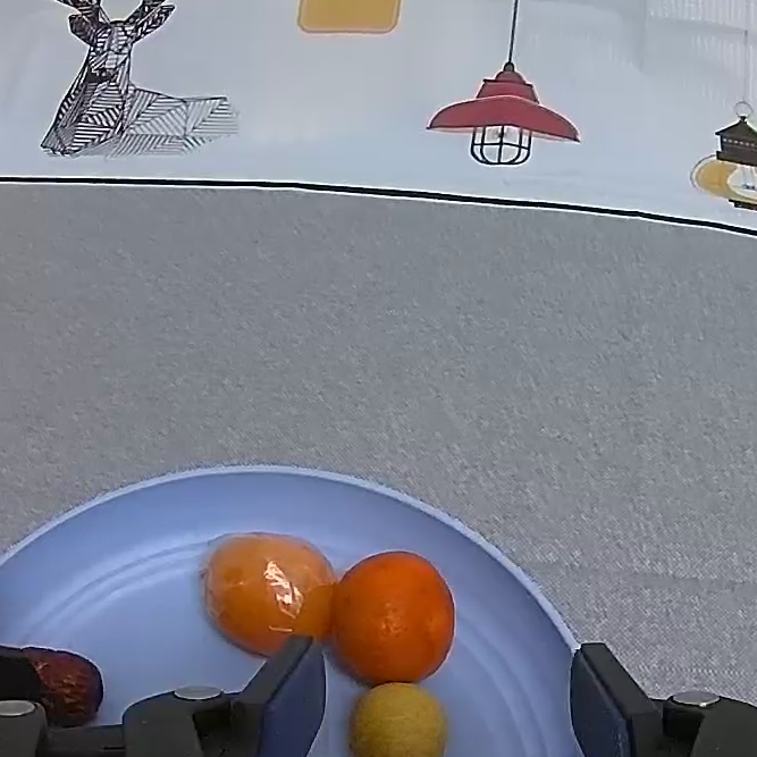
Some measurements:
[request] Of the two ends of the x-interval covering the small dark red fruit at (68, 680) and the orange at (396, 613), which, left or right, is set by the orange at (396, 613)?
1. right
2. left
[reply] 1. right
[request] Making a two-panel strip of the small dark red fruit at (68, 680) and the orange at (396, 613) arranged as they are in the photo, which panel goes on the left, the orange at (396, 613) or the small dark red fruit at (68, 680)?
1. the small dark red fruit
2. the orange
[reply] 1. the small dark red fruit
